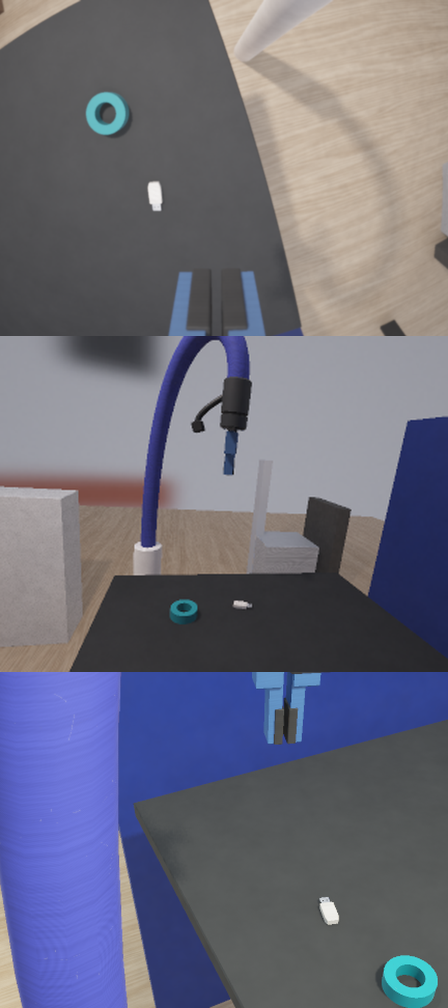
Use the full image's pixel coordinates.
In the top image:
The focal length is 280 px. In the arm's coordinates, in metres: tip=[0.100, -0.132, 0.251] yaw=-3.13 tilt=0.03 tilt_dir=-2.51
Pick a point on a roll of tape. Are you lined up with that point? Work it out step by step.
Roll of tape: pixel (95, 116)
Going straight down, the gripper lands at: (209, 148)
Gap right in the image ≈ -0.156 m
Gap up in the image ≈ 0.055 m
Image right, in the arm's axes = (cos(yaw), sin(yaw)) = (cos(-3.13), sin(-3.13)) = (-1.000, -0.012)
Image up, in the arm's axes = (-sin(yaw), cos(yaw)) = (0.012, -1.000)
Move = gap right * image right + gap up * image up = -0.156 * (-1.000, -0.012) + 0.055 * (0.012, -1.000) = (0.157, -0.053) m
Goal = tip + move = (0.100, -0.132) + (0.157, -0.053) = (0.257, -0.185) m
Distance to move = sqrt(0.157^2 + (-0.053)^2) = 0.166 m
Lined up (within 0.02 m)? 0.166 >= 0.02, so no
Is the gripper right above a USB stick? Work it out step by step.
USB stick: pixel (155, 195)
Going straight down, the gripper lands at: (209, 148)
Gap right in the image ≈ -0.079 m
Gap up in the image ≈ -0.064 m
Image right, in the arm's axes = (cos(yaw), sin(yaw)) = (cos(-3.13), sin(-3.13)) = (-1.000, -0.012)
Image up, in the arm's axes = (-sin(yaw), cos(yaw)) = (0.012, -1.000)
Move = gap right * image right + gap up * image up = -0.079 * (-1.000, -0.012) + (-0.064) * (0.012, -1.000) = (0.078, 0.065) m
Goal = tip + move = (0.100, -0.132) + (0.078, 0.065) = (0.178, -0.067) m
Distance to move = sqrt(0.078^2 + 0.065^2) = 0.102 m
Lined up (within 0.02 m)? 0.102 >= 0.02, so no
